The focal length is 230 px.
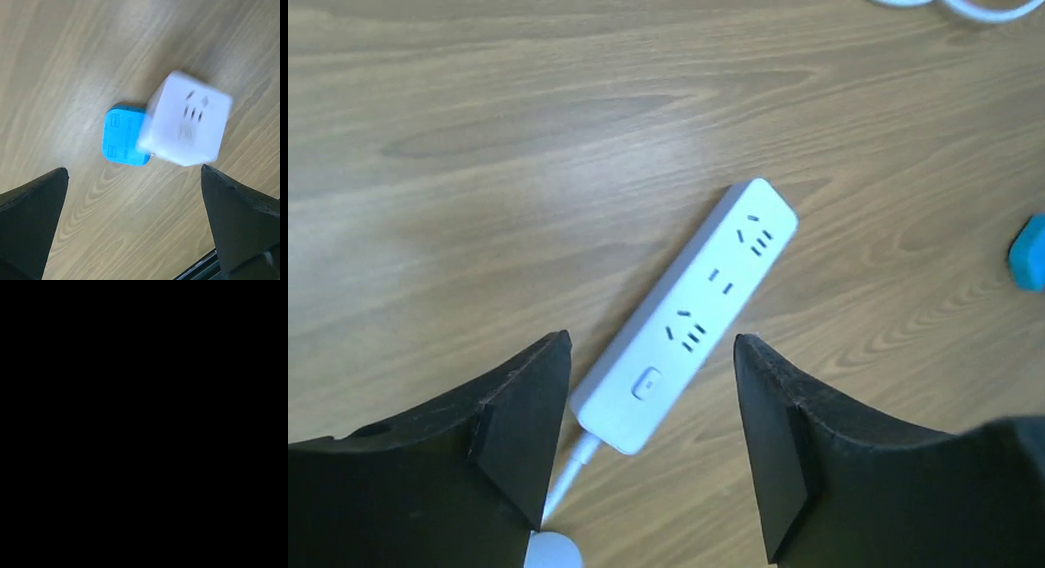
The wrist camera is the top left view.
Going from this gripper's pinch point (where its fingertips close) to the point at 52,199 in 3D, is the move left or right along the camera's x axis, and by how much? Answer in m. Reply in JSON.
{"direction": "left", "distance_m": 0.043}

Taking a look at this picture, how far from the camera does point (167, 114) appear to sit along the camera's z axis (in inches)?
7.30

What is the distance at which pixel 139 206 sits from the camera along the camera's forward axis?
317 mm

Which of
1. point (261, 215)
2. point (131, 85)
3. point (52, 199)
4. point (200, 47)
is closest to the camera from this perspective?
point (261, 215)

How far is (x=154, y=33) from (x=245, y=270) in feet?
0.699

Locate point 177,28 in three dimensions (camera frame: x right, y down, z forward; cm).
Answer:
(3.6, -10.9, 22.5)

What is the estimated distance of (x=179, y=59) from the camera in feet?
0.776

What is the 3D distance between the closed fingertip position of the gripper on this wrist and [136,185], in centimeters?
16.0

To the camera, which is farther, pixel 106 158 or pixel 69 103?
pixel 106 158

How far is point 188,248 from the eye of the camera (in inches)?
13.44

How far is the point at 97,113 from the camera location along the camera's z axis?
0.879 feet

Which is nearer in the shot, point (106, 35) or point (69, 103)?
point (106, 35)

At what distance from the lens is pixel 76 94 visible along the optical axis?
261mm

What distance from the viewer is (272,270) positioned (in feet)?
0.228

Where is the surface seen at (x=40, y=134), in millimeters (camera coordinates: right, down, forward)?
(-123, -7, 286)

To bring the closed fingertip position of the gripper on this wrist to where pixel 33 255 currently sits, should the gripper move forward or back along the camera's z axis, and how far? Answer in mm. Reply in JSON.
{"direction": "back", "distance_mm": 47}

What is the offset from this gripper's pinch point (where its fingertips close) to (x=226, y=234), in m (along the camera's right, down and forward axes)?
(0.044, 0.023, -0.045)

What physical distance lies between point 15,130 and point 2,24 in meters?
0.119

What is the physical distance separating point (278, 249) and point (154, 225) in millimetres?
281

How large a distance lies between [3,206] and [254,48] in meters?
0.246

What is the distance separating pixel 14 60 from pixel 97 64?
3.64 inches

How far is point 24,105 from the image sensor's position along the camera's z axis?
10.70 inches

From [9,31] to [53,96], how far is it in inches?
3.05

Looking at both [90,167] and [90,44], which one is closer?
[90,44]

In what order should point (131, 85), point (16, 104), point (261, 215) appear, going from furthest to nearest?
point (16, 104)
point (131, 85)
point (261, 215)

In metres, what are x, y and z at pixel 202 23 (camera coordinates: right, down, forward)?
(0.061, -0.113, 0.221)

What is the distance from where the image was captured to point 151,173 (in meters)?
0.294
